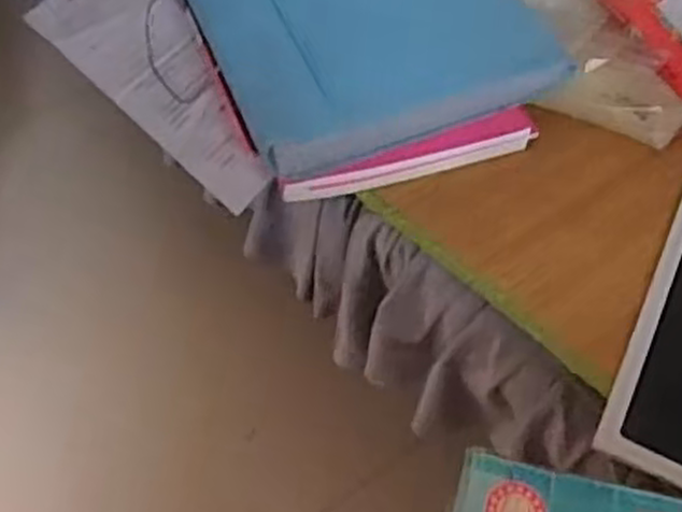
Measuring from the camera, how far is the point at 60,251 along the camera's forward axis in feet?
3.722

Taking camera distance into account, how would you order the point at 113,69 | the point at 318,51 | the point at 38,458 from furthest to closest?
the point at 38,458, the point at 113,69, the point at 318,51

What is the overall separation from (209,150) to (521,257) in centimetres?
26.4

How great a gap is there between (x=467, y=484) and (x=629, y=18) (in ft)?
1.334

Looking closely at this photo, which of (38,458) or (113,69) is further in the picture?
(38,458)

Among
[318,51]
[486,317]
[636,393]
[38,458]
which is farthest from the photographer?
[38,458]

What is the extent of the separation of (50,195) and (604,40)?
791 millimetres

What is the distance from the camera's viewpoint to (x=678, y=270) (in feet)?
1.757

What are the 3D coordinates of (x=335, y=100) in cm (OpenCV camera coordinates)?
(-0.4, -11.4, 61.5)

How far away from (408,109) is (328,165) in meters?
0.076

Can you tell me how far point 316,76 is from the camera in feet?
2.037

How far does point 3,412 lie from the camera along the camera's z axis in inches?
42.82

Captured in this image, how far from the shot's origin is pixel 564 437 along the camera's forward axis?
0.538 metres

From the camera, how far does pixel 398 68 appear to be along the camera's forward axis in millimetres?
629

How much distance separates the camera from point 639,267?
0.538 metres

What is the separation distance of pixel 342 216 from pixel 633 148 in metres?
0.224

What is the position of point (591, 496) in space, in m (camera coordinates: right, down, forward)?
(0.121, 0.116, 0.408)

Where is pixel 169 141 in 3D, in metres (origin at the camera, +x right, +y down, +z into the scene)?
(-0.135, -0.090, 0.669)

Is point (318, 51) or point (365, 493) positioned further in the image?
point (365, 493)

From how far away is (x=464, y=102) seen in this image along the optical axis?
61.9 cm

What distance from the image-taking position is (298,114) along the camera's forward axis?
0.604 meters

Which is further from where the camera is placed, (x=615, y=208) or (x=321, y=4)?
(x=321, y=4)

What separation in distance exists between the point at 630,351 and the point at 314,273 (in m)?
0.294
